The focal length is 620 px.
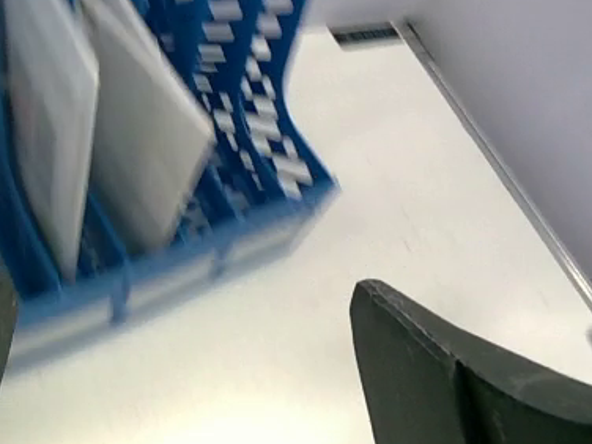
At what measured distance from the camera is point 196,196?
1.937ft

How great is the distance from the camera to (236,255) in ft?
1.893

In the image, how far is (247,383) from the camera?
0.568 metres

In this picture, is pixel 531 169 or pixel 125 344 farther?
pixel 531 169

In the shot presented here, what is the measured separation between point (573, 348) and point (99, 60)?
1.940 feet

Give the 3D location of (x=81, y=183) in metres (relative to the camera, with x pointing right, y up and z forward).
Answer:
(-0.128, 0.023, 0.354)

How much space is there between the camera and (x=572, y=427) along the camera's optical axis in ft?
0.217

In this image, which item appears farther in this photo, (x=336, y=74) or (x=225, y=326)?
(x=336, y=74)

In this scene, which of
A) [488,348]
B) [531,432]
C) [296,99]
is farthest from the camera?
[296,99]

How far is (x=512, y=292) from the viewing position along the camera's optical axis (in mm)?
728

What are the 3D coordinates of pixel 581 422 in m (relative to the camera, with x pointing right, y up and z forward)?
(0.029, -0.020, 0.067)

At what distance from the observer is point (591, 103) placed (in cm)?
78.8

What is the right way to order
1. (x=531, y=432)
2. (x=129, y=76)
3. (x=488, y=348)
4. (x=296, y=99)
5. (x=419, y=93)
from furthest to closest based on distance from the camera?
(x=419, y=93), (x=296, y=99), (x=129, y=76), (x=488, y=348), (x=531, y=432)

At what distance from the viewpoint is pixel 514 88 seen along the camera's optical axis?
866mm

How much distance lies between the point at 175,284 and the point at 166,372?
0.081 m

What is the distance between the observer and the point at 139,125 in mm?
404

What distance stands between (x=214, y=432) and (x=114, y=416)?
0.292 feet

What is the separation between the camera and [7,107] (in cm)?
40.0

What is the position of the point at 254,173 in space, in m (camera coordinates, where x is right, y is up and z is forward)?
(-0.040, 0.044, 0.571)

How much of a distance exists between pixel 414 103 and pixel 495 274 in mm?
253

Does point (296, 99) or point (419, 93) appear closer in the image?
point (296, 99)

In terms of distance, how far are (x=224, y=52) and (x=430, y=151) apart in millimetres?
361

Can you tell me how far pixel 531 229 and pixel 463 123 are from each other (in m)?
0.179
